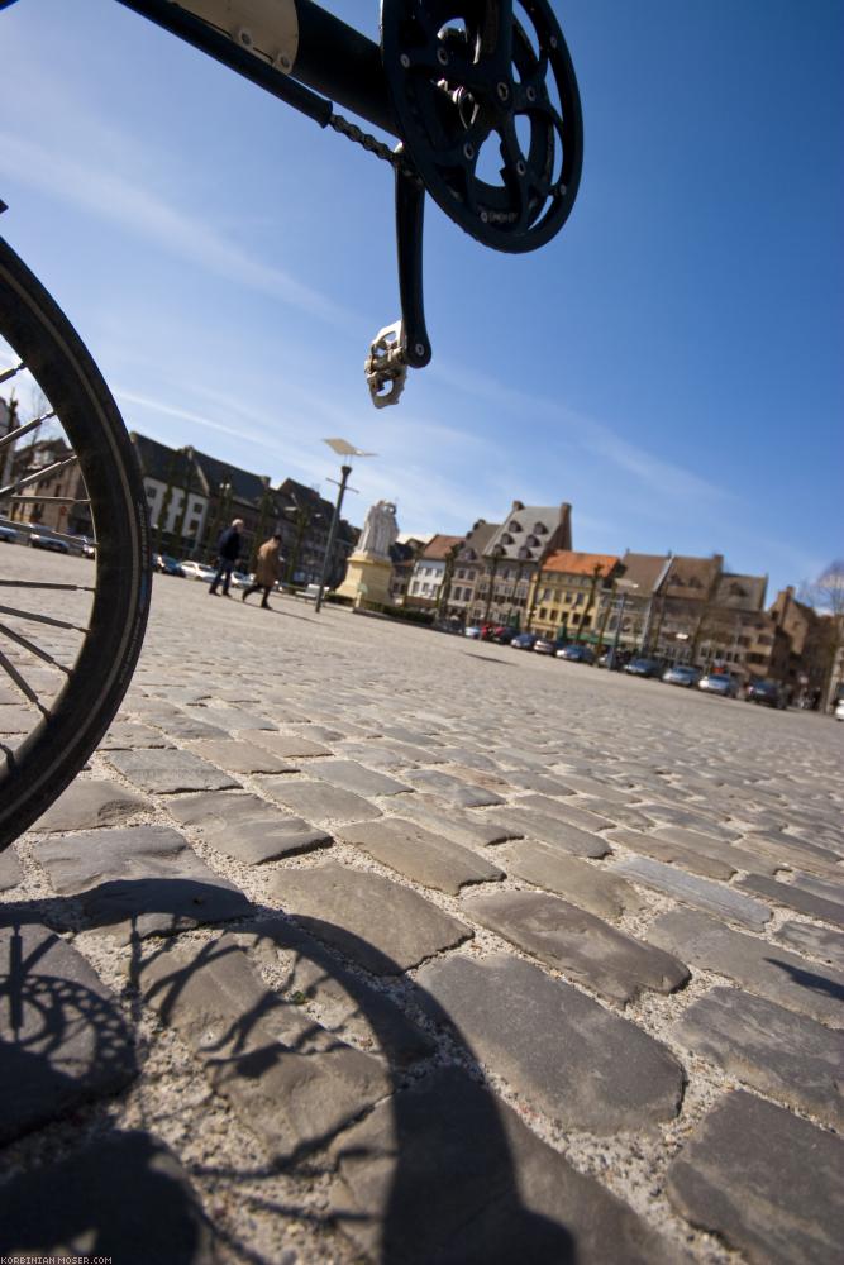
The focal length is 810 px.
Q1. Q: distance between the spot at pixel (x=82, y=683) and the black crank arm located at (x=411, y=266)?
a: 263 mm
b: 632 mm
c: 408 mm
A1. c

Q2. what is distance between the spot at pixel (x=86, y=686) and the spot at pixel (x=491, y=95)
a: 535 mm
b: 4792 mm
c: 2308 mm
d: 1112 mm
A2. a

Q3. Which is the more distant of the spot at pixel (x=206, y=1058) and the black crank arm located at (x=411, y=266)?
a: the spot at pixel (x=206, y=1058)
b: the black crank arm located at (x=411, y=266)
A3. b

Q4. What depth does the camera see the spot at pixel (x=82, y=683) at?
a: 378 mm
b: 561 mm
A4. b

Q5. Tell me if the spot at pixel (x=491, y=95) is nearer to the camera than 400 mm.
a: No
b: Yes
A5. a

